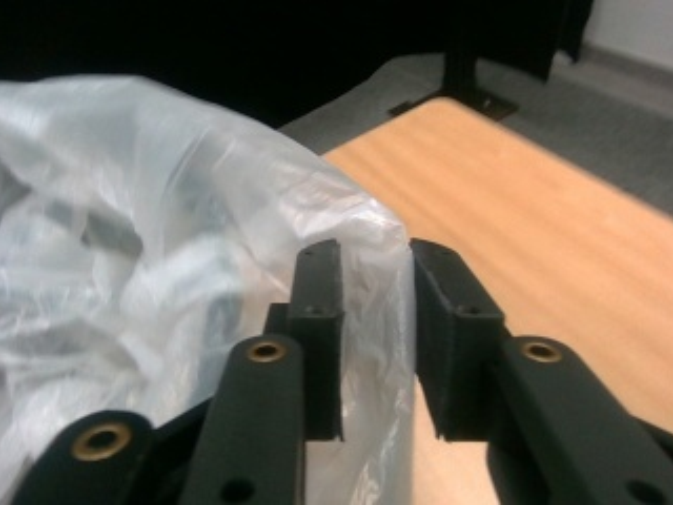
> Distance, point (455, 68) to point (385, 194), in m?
1.22 metres
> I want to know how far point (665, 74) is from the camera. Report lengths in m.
1.54 metres
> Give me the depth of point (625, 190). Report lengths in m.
1.31 metres
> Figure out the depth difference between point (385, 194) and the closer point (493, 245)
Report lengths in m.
0.07 metres
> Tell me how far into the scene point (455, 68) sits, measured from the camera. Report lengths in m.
1.56 metres
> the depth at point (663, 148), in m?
1.39 metres
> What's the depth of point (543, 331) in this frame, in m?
0.38 metres
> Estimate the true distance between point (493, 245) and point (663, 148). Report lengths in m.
1.30 metres
